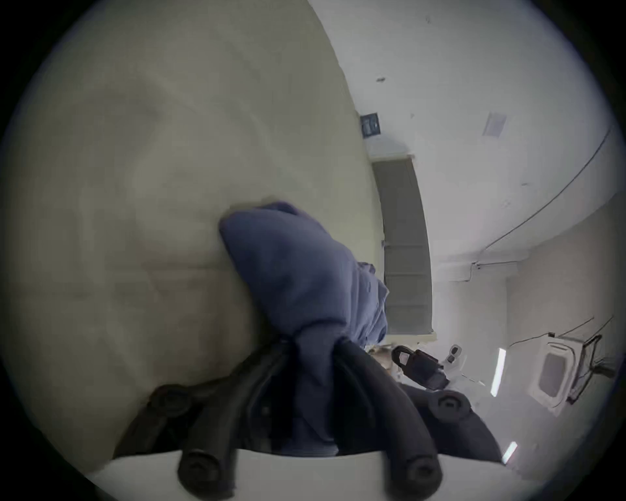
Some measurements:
> 200 centimeters — is the surface at (390, 119) closer than that to the camera?
(a) No
(b) Yes
b
> 200 centimeters — is the surface at (400, 324) closer than that to the camera?
(a) No
(b) Yes
b
> 60 centimeters — is the surface at (413, 163) closer than that to the camera?
(a) No
(b) Yes
a
> 50 centimeters — is the surface at (355, 108) closer than that to the camera?
(a) Yes
(b) No
b
> 200 centimeters — is the surface at (445, 346) closer than that to the camera?
(a) Yes
(b) No
b
> 930 centimeters — is the surface at (440, 320) closer than that to the camera?
(a) No
(b) Yes
b
> How far does the surface at (447, 220) lie from the point of view of this shot?
(a) 451.8 centimeters
(b) 209.7 centimeters
b
